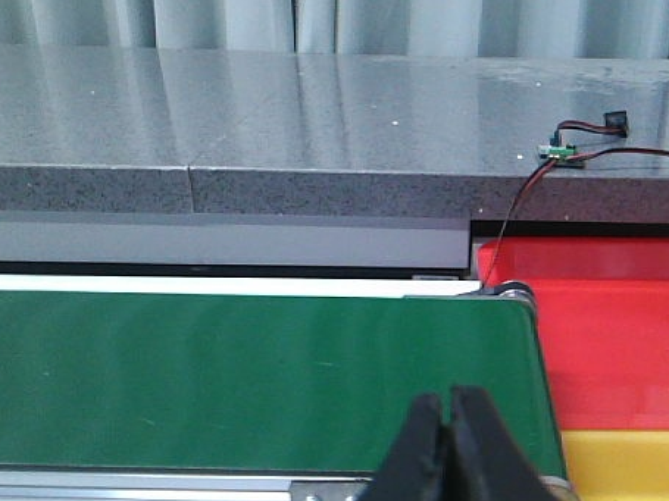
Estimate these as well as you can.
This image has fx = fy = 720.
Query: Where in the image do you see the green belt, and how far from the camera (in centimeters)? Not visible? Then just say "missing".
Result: (243, 378), 34.5 cm
